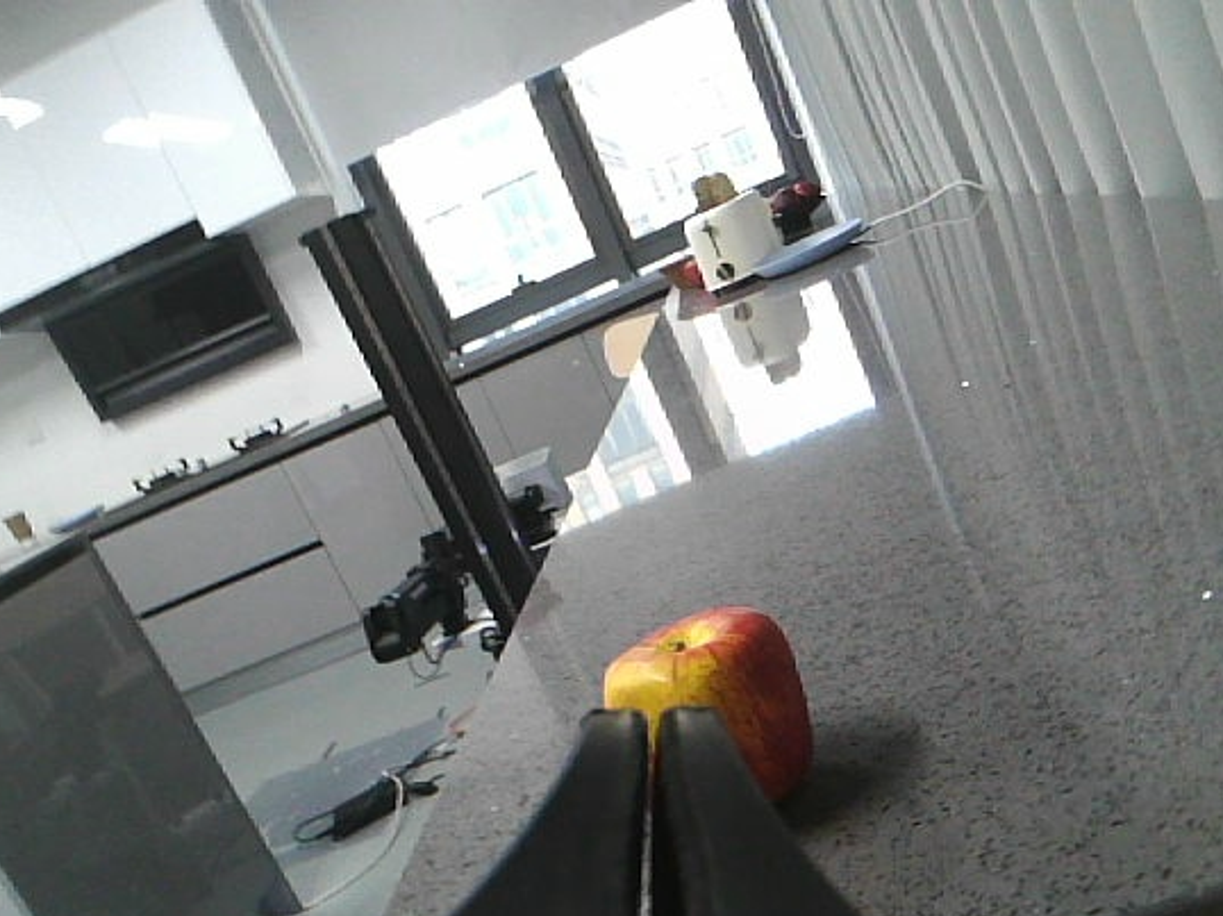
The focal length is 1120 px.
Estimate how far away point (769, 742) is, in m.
0.368
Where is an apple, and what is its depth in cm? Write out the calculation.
Location: (724, 658)
Edges: (627, 648), (810, 724)
Apparent span = √((810 - 627)² + (724 - 648)²) = 198 px
Real span ≈ 6.8 cm
Depth = focal length · real span / apparent span = 1120 · 6.8 / 198 = 38.5 cm
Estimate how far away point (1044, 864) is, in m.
0.308
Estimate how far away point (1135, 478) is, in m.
0.532
